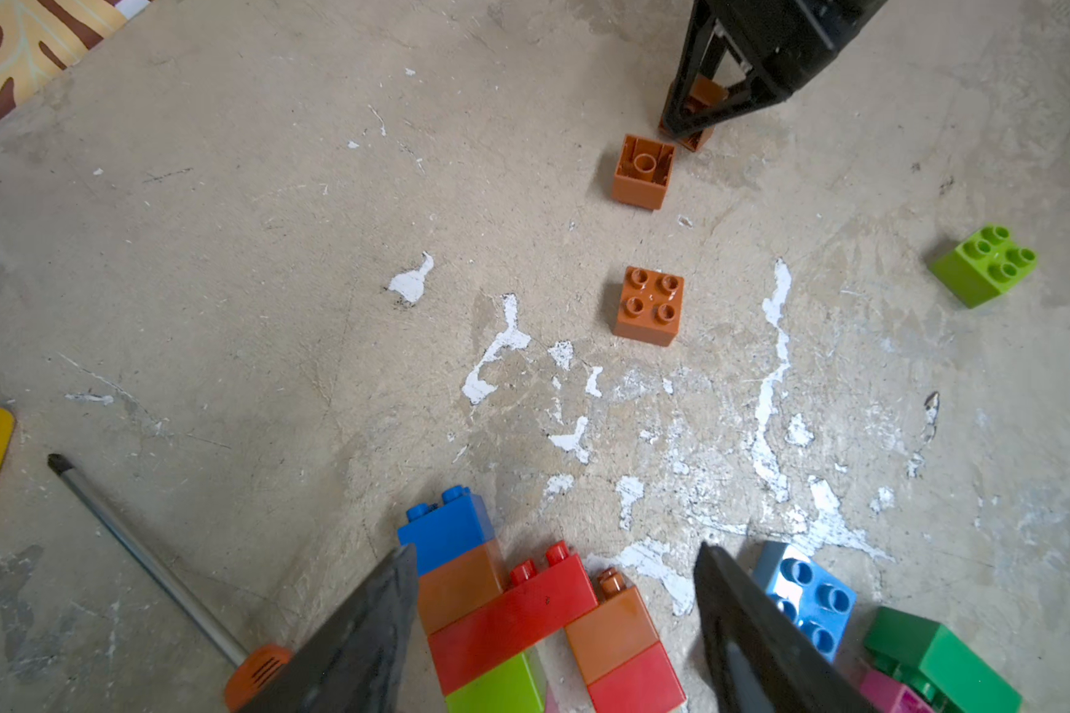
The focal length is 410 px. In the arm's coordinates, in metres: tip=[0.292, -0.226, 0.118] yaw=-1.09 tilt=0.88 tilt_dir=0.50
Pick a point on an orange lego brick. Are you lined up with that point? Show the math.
Orange lego brick: at (611, 634)
Going straight down, the gripper lands at: (565, 553)
Offset right in the picture ≈ 0.018 m
Offset up in the picture ≈ -0.026 m
Picture right, in the arm's axes = (cos(yaw), sin(yaw)) = (cos(-1.09), sin(-1.09)) = (0.462, -0.887)
Picture up, in the arm's axes = (-sin(yaw), cos(yaw)) = (0.887, 0.462)
Move = offset right · picture right + offset up · picture up = 0.018 · (0.462, -0.887) + (-0.026) · (0.887, 0.462) = (-0.015, -0.028) m
New position = tip + move = (0.292, -0.226) + (-0.015, -0.028) = (0.277, -0.254) m
Length of the move = √((-0.015)² + (-0.028)²) = 0.032 m
Lined up (within 0.02 m)? 0.032 ≥ 0.02, so no
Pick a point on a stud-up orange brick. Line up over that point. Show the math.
Stud-up orange brick: at (653, 292)
Going straight down, the gripper lands at: (565, 553)
Offset right in the picture ≈ 0.047 m
Offset up in the picture ≈ 0.116 m
Picture right, in the arm's axes = (cos(yaw), sin(yaw)) = (cos(-1.09), sin(-1.09)) = (0.462, -0.887)
Picture up, in the arm's axes = (-sin(yaw), cos(yaw)) = (0.887, 0.462)
Move = offset right · picture right + offset up · picture up = 0.047 · (0.462, -0.887) + 0.116 · (0.887, 0.462) = (0.125, 0.012) m
New position = tip + move = (0.292, -0.226) + (0.125, 0.012) = (0.417, -0.214) m
Length of the move = √(0.125² + 0.012²) = 0.126 m
Lined up before the move (within 0.02 m)? 0.126 ≥ 0.02, so no
